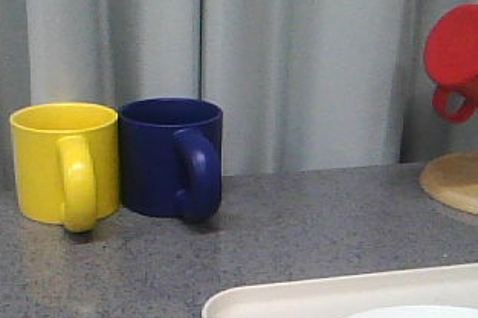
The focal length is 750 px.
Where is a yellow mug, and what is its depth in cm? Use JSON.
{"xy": [64, 141], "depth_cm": 57.9}
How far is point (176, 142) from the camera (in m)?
0.591
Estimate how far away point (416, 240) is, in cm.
58.4
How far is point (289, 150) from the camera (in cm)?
73.6
